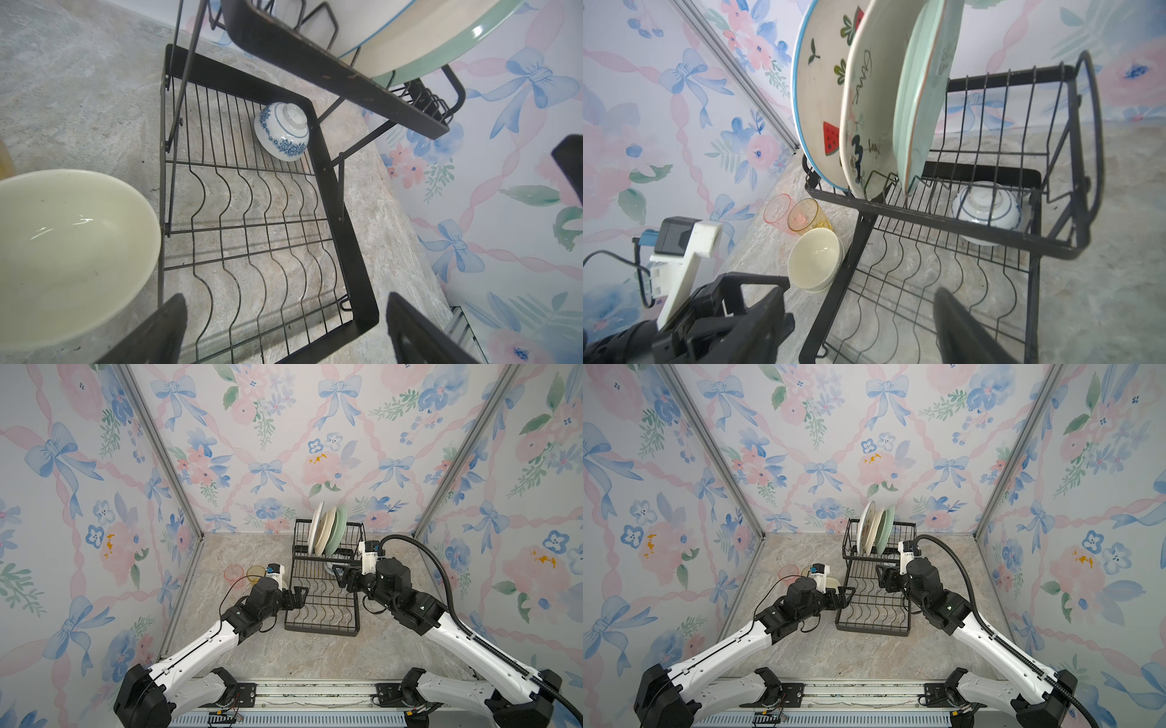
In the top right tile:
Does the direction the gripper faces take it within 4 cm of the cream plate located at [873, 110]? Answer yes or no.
no
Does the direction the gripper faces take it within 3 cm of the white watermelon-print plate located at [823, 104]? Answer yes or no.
no
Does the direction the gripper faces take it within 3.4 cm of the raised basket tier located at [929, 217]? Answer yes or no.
no
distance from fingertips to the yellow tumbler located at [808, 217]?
approx. 39.9 cm
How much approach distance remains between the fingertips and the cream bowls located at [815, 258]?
approx. 28.5 cm
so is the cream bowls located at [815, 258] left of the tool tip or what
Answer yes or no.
yes
